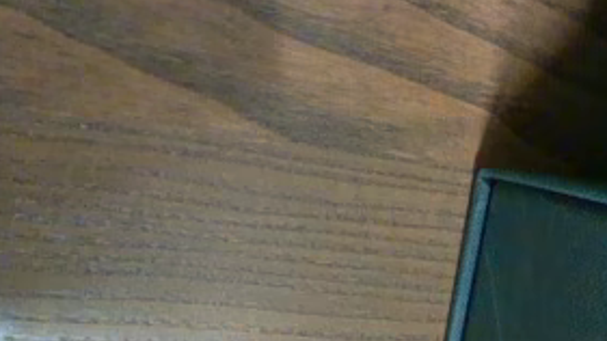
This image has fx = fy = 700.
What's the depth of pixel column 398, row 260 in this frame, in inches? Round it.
Pixel column 398, row 260 sits about 7 inches away.
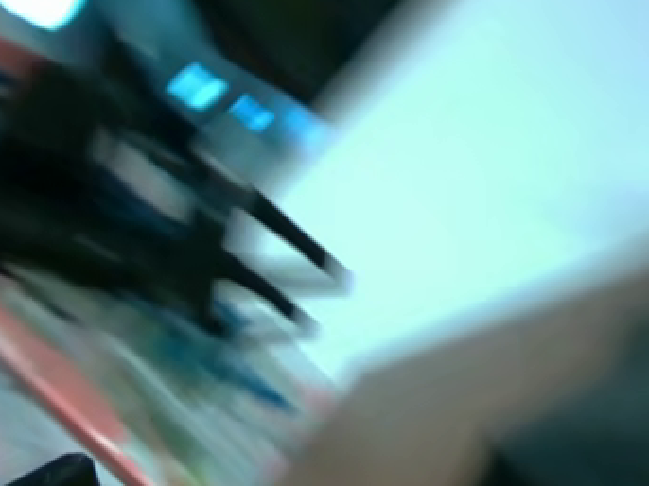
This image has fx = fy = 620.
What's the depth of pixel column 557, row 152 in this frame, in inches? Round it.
Pixel column 557, row 152 sits about 27 inches away.
